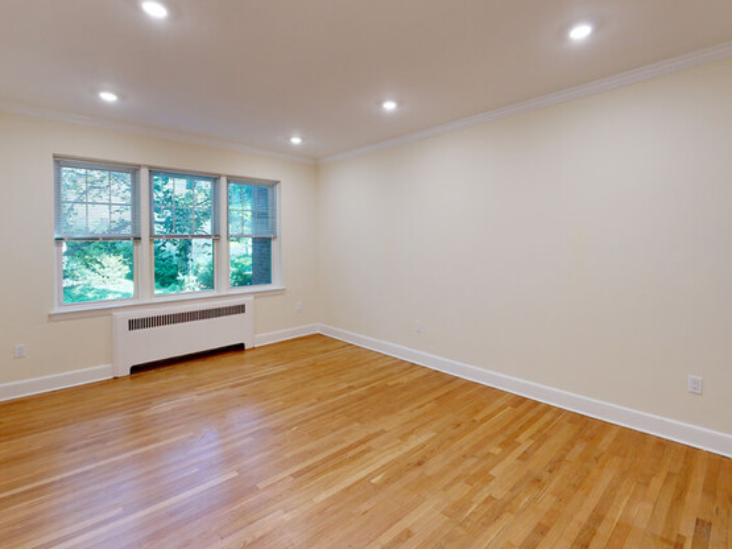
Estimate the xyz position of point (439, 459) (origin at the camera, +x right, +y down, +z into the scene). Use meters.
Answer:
(0.47, 1.16, 2.32)

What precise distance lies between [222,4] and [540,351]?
3260 mm

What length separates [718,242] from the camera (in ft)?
7.43

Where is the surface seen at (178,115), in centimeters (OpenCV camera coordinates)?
(-174, -149, 359)

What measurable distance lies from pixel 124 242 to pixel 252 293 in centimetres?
146

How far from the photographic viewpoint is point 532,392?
10.5ft

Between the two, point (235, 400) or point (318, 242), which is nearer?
point (235, 400)

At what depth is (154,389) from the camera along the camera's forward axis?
3.51m

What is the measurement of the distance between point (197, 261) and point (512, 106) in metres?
3.77

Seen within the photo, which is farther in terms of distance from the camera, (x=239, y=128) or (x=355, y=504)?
(x=239, y=128)

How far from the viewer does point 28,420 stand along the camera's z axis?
2970 millimetres

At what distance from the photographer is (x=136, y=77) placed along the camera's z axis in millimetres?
2783

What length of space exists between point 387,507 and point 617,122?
2985mm

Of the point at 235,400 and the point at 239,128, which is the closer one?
the point at 235,400

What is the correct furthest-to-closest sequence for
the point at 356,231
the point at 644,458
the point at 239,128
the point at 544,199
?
the point at 356,231 → the point at 239,128 → the point at 544,199 → the point at 644,458

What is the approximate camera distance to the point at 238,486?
2.11 m

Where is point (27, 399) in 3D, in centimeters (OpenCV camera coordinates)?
(-290, 107, 337)

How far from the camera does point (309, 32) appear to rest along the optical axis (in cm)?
217

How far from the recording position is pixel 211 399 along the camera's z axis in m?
3.29

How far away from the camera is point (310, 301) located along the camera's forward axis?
5.48 metres

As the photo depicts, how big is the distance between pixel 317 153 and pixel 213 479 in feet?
13.1

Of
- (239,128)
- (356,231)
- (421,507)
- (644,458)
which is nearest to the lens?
(421,507)

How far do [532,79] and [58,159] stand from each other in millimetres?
4183
